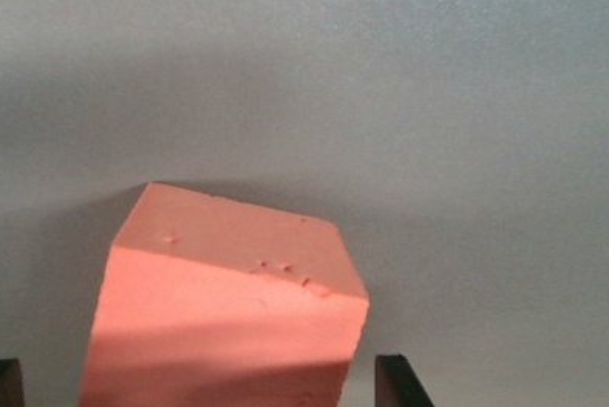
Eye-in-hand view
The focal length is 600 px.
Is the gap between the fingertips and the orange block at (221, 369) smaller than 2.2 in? Yes.
